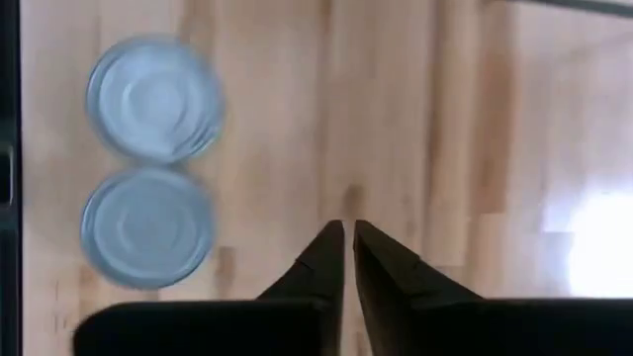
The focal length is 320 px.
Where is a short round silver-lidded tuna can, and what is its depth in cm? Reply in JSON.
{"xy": [148, 225], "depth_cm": 22.4}
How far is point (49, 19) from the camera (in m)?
0.235
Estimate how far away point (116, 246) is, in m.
0.220
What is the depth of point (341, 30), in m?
0.272
